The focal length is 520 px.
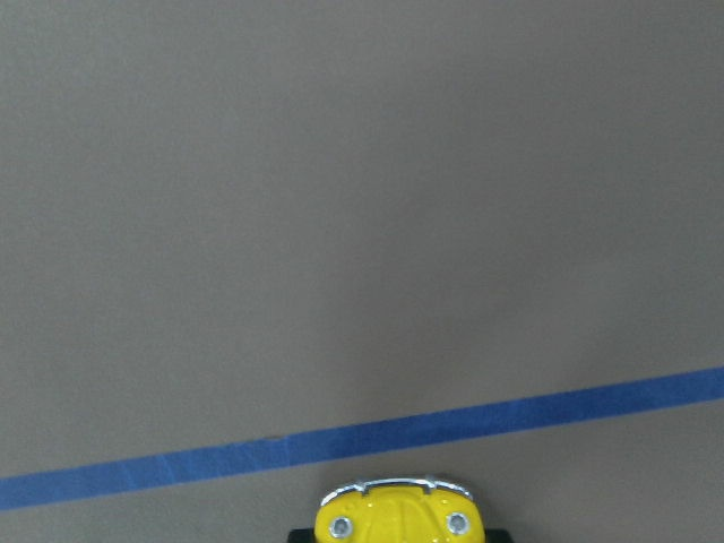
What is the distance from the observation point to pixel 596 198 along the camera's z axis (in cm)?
15.5

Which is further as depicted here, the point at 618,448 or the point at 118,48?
the point at 618,448

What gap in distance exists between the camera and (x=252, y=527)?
16.2 cm

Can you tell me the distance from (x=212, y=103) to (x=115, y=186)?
36 mm

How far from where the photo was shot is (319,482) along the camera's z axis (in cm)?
16.1

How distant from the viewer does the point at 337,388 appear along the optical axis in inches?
6.22

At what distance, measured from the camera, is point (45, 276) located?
0.490 feet

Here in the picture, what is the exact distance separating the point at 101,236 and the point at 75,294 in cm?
1.9

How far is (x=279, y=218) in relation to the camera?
0.495ft

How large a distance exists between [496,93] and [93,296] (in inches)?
5.09

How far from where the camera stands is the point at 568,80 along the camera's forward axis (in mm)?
150

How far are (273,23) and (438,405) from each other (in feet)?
0.394

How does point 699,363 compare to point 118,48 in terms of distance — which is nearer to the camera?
point 118,48

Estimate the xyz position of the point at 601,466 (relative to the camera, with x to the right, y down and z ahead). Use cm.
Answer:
(7.6, 6.1, 16.6)

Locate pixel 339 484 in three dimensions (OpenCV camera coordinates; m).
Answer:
(-0.007, 0.065, 0.161)

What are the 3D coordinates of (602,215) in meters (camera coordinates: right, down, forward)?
(0.071, -0.017, 0.156)

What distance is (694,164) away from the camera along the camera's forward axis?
6.11 inches

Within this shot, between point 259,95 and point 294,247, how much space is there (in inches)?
1.70

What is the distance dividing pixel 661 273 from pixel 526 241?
4.3cm

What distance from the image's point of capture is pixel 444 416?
0.161 meters
